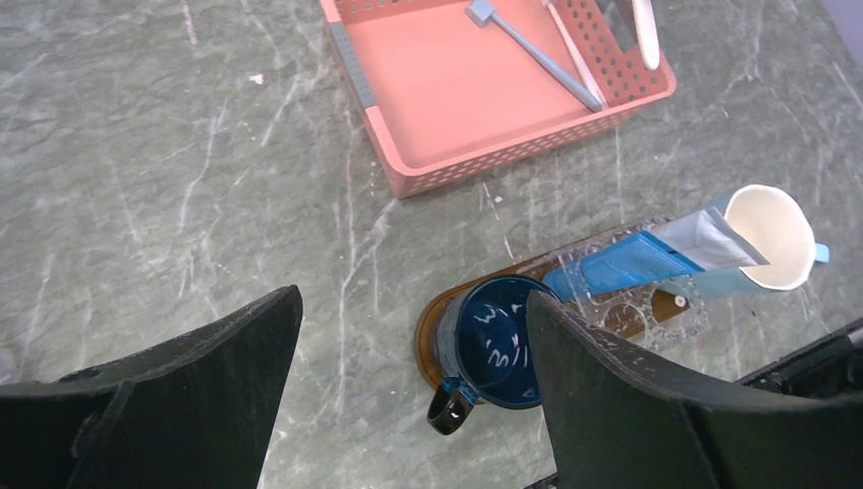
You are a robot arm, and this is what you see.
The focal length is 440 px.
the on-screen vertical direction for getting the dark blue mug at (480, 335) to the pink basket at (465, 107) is up
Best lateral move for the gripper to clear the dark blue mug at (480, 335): left.
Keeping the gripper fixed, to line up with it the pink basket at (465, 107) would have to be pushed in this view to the left.
